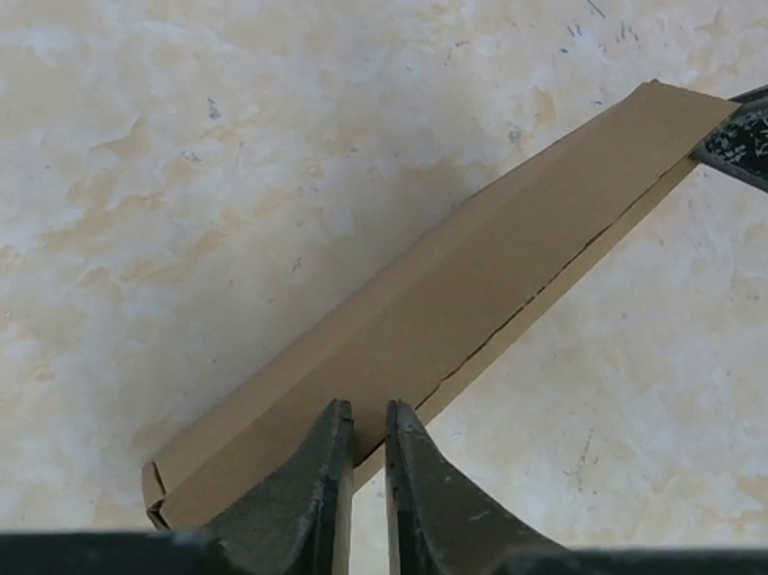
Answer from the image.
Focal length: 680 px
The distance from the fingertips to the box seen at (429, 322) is 3 centimeters.
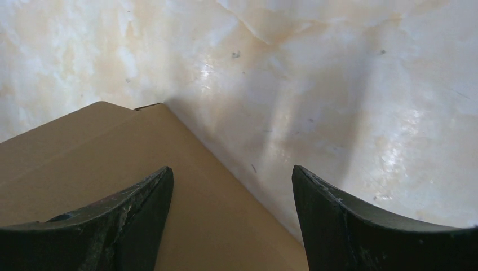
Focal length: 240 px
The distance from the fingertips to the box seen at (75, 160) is 9 centimeters.
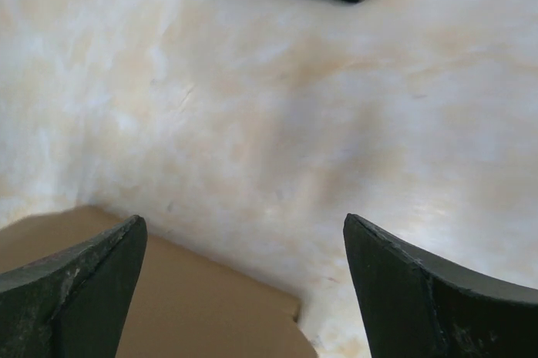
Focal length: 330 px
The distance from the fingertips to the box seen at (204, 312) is 10 centimeters.
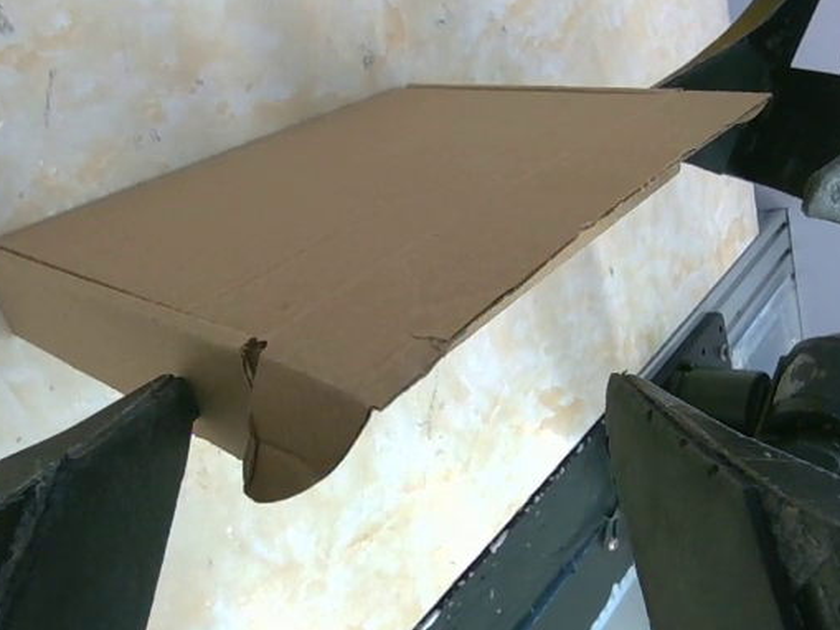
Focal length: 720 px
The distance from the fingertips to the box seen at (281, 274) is 4 centimeters.
